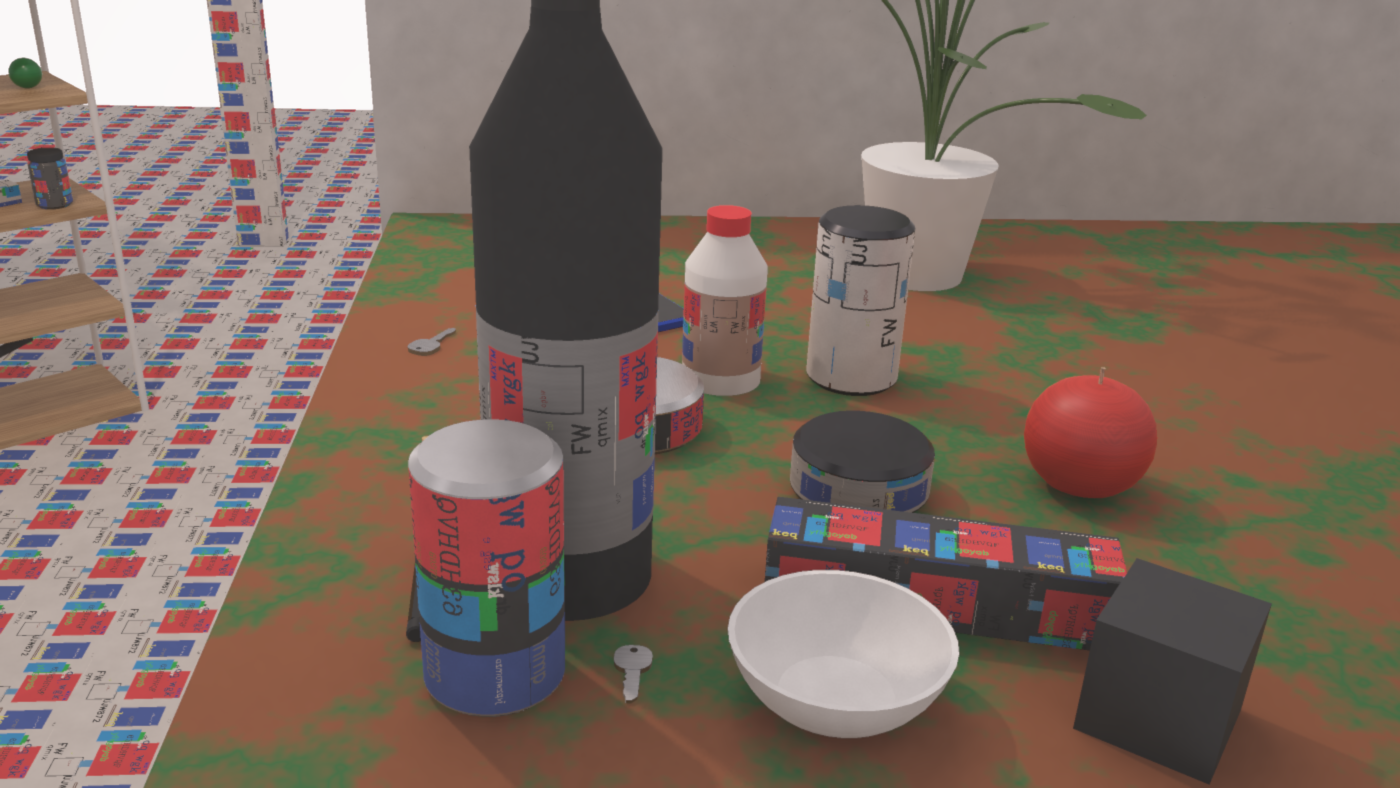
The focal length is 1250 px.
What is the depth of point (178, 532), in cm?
220.3
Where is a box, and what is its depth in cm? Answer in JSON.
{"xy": [959, 566], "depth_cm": 61.9}
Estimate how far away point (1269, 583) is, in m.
0.69
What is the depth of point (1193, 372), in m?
0.94
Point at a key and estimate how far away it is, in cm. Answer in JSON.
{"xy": [429, 344], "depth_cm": 92.6}
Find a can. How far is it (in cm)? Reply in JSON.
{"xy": [859, 299], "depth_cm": 84.7}
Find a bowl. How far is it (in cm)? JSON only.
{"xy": [842, 651], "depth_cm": 61.0}
